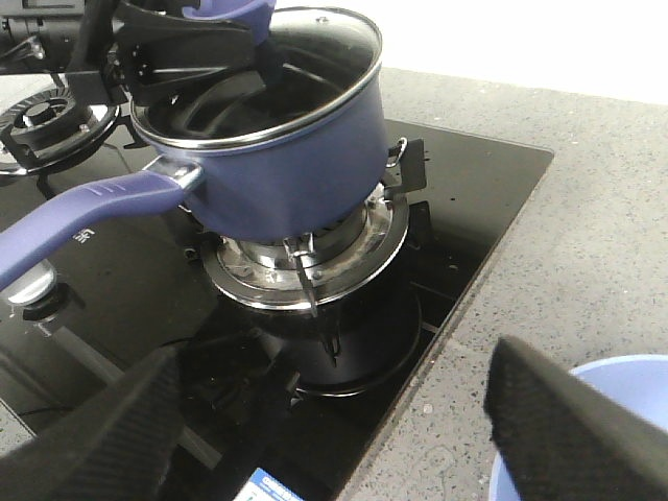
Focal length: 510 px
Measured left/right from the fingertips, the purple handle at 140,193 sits 0.10 m left.
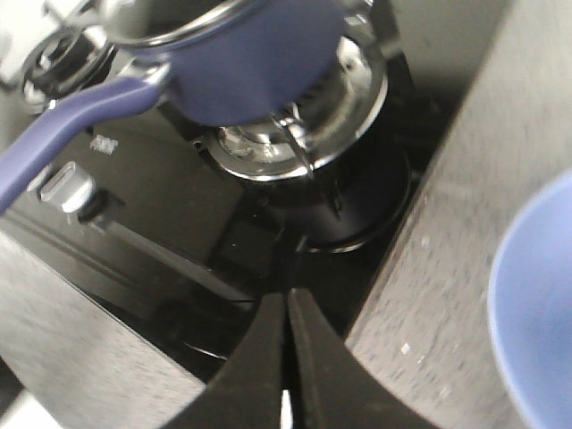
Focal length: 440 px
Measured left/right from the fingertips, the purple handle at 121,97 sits 0.10 m left.
